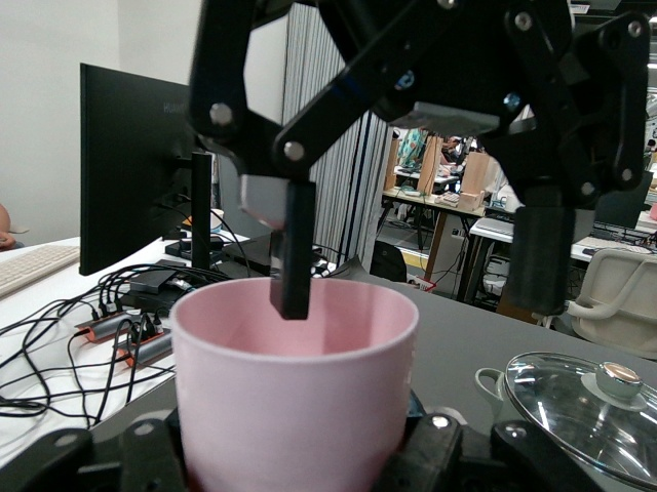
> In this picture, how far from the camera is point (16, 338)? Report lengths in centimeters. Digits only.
68.8
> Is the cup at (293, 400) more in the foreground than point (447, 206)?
yes
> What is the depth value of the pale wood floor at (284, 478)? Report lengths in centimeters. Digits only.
not in frame
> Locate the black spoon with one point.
not in this picture
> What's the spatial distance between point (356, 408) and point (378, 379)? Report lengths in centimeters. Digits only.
0.8
